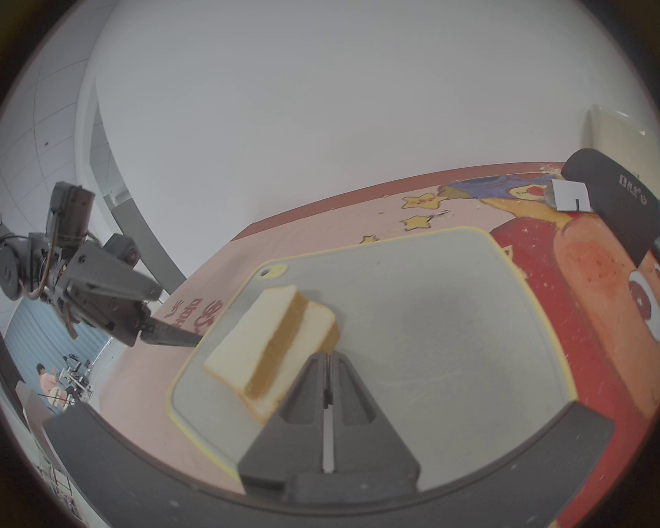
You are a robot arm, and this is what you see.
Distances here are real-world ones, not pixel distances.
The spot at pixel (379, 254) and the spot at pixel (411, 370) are 10.2cm apart.
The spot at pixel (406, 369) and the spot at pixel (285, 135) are 46.3cm apart.
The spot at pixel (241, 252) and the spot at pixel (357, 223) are 23.2cm apart.
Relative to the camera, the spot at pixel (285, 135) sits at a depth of 34.8cm.
